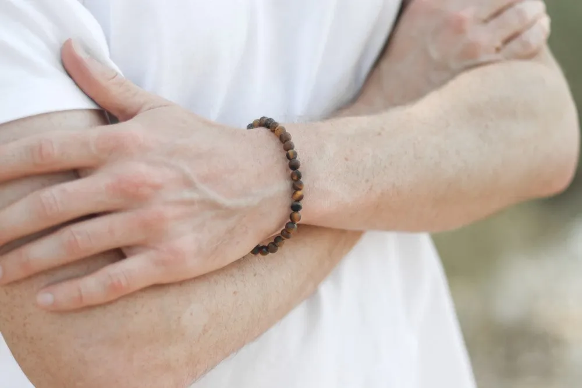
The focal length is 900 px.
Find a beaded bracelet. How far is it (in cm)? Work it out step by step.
Location: (295, 185)
Endpoints: (281, 125), (284, 243)
Size in pixels = √((284 − 281)² + (243 − 125)²) = 118 px
Actual size ≈ 6.0 cm
Distance from the camera = focal length × actual size / size in pixels = 900 × 6.0 / 118 = 45.8 cm
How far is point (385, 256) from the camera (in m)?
0.562
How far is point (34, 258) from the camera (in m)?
0.398
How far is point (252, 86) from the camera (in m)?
0.502
